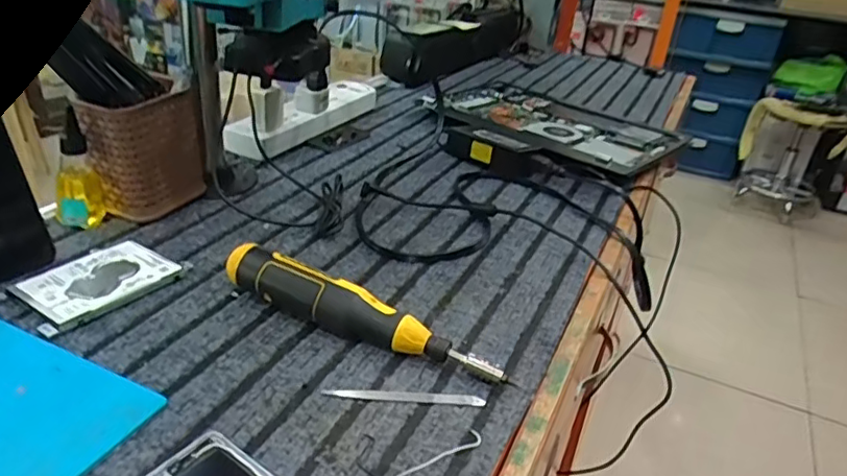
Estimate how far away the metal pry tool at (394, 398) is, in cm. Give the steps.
Opposite edges: (321, 393), (486, 401)
True size across the view ≈ 10.5 cm
Apparent size = sqrt((486 - 321)^2 + (401 - 393)^2) = 165 px
Focal length ≈ 620 px
Depth = focal length * true size / apparent size = 620 * 10.5 / 165 = 39.5 cm
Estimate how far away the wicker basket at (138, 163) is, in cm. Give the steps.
Opposite edges: (142, 102), (142, 223)
True size across the view ≈ 11.0 cm
Apparent size = 223 - 102 = 121 px
Depth = focal length * true size / apparent size = 620 * 11.0 / 121 = 56.4 cm
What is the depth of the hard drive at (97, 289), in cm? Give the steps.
Opposite edges: (7, 289), (188, 267)
True size across the view ≈ 13.6 cm
Apparent size = sqrt((188 - 7)^2 + (289 - 267)^2) = 182 px
Depth = focal length * true size / apparent size = 620 * 13.6 / 182 = 46.3 cm
